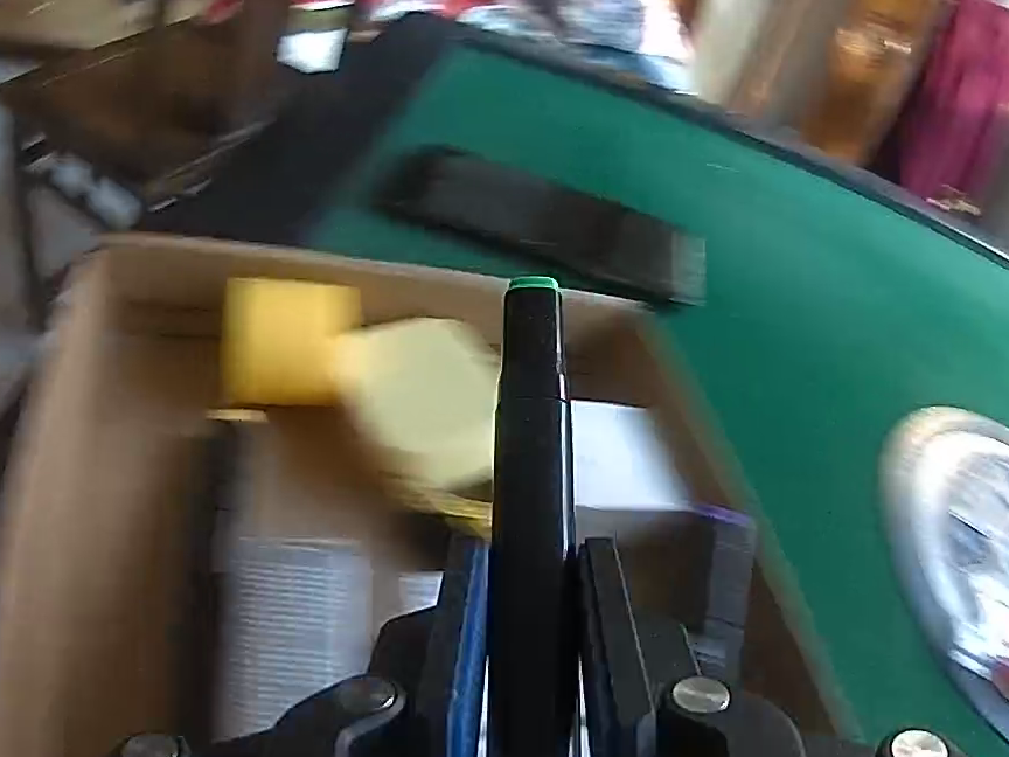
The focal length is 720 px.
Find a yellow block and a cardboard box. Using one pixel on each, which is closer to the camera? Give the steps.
Yellow block: pixel (282, 328), depth ≈ 20.4 cm
Cardboard box: pixel (87, 612), depth ≈ 15.7 cm
Compare the depths: 15.7 < 20.4
Answer: cardboard box
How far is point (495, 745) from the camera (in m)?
0.098
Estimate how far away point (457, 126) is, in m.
0.436
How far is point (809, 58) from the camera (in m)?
1.182
